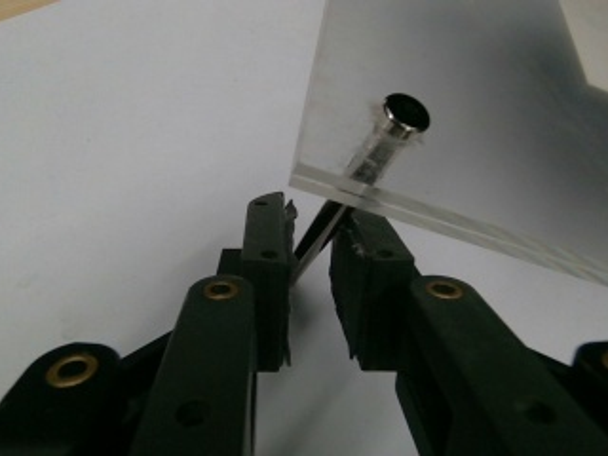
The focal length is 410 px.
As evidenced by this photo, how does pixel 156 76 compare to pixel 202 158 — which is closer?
pixel 202 158

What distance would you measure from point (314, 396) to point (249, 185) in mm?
71

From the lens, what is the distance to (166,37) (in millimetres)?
183

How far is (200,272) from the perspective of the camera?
4.75 inches

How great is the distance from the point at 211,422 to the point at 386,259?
1.73 inches

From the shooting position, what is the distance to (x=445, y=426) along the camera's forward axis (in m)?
0.064

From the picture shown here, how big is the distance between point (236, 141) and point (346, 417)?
0.328 ft

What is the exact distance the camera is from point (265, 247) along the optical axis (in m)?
0.080

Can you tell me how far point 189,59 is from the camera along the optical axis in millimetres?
176

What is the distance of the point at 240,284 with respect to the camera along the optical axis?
7.4cm

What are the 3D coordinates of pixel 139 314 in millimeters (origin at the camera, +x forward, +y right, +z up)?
(111, -45, -24)

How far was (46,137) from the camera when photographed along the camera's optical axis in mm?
142

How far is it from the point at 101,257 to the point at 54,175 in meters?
0.038

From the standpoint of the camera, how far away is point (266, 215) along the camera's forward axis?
9.2 centimetres

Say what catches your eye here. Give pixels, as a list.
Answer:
- small metal standoff post (373, 151)

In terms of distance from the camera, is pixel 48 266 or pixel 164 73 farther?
pixel 164 73

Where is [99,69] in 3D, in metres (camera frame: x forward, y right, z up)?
(0.165, -0.085, 0.066)

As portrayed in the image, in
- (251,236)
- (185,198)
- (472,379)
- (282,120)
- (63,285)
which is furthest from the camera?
(282,120)
